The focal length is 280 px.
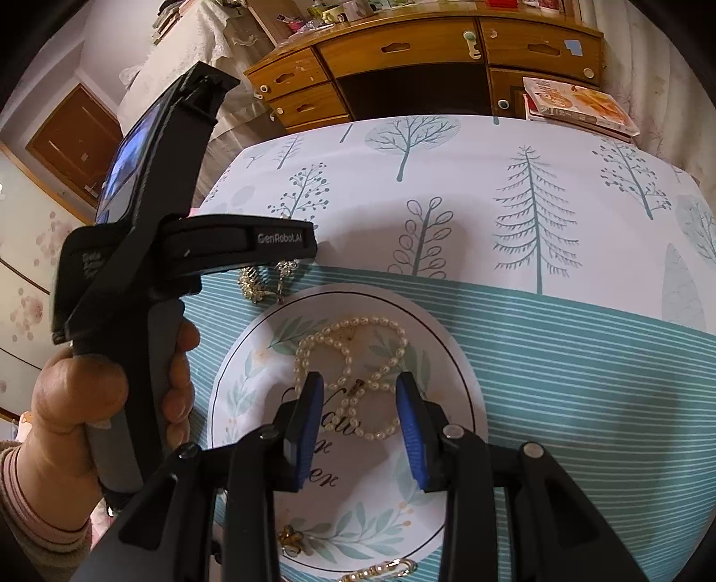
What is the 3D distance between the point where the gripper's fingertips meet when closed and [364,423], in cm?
3.4

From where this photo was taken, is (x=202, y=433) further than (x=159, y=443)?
Yes

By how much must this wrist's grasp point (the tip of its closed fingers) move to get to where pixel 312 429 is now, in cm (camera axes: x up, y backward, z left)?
(-0.5, 4.1, 1.7)

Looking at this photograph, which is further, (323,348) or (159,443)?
(323,348)

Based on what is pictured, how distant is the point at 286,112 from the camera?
0.854 metres

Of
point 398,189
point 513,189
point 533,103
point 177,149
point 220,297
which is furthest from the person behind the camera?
point 533,103

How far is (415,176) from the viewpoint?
205mm

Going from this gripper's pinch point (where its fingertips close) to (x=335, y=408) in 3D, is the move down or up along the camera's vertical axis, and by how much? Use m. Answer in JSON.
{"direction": "down", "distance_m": 0.023}

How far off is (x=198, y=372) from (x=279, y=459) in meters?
0.191

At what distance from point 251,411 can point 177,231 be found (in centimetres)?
14.4

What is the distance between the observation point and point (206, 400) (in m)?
0.197

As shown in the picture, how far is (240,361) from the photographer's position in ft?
0.651

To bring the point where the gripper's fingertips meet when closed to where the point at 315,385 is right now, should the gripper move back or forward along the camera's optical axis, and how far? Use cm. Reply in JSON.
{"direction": "back", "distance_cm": 2.2}

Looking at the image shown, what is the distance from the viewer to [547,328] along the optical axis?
12.7 centimetres

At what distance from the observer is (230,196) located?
31.5cm

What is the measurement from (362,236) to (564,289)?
14.6cm

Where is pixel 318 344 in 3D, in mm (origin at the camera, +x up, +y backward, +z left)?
(-23, -178, 27)

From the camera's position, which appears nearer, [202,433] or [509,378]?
[509,378]

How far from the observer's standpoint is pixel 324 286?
194 millimetres

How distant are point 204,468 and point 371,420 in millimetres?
102

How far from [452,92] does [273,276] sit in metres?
0.819

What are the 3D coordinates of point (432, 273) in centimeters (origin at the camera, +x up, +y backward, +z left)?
(2.2, -16.7, -4.6)

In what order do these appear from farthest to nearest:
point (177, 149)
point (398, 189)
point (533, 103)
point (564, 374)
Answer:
point (533, 103), point (398, 189), point (564, 374), point (177, 149)

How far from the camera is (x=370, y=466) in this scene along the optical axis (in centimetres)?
13.5

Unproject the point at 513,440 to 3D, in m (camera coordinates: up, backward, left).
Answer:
(-0.068, -0.113, -0.079)

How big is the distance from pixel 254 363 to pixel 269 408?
0.122 feet

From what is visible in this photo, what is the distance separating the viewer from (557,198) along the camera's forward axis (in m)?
0.150
